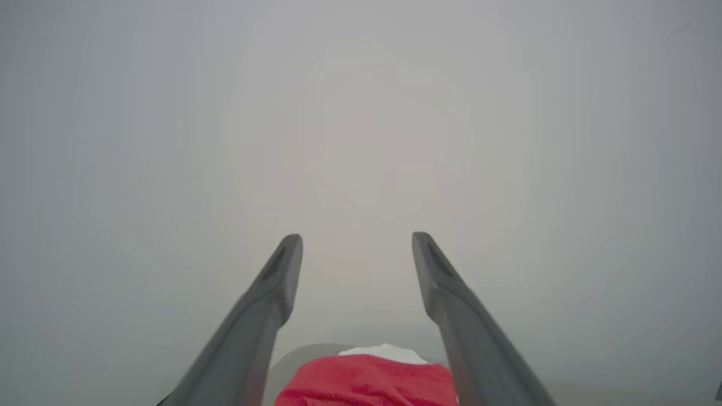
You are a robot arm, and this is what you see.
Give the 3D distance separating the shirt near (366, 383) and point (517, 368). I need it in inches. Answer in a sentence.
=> The distance of the shirt near (366, 383) from point (517, 368) is about 13.9 inches.
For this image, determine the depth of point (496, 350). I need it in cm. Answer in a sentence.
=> The z-distance from the camera to point (496, 350) is 6.0 centimeters.
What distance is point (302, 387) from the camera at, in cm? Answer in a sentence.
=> From the lens, point (302, 387) is about 34.3 centimeters away.
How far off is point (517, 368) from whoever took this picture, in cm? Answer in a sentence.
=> From the viewpoint of this photo, point (517, 368) is 5.7 centimeters away.
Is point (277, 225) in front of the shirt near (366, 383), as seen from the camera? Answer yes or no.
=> No.
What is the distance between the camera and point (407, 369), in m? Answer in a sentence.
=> Point (407, 369) appears at a camera distance of 0.395 meters.
